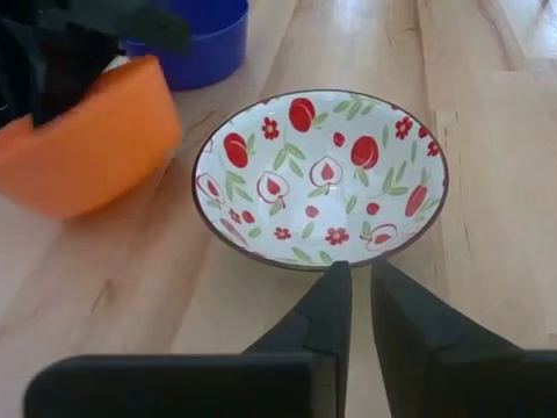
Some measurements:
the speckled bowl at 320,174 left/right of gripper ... left
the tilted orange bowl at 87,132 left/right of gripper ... left
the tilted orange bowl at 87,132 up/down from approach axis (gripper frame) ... up 1.1 inches
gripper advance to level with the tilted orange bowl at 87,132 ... 3.5 inches
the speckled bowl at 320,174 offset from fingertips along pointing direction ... 5.1 inches
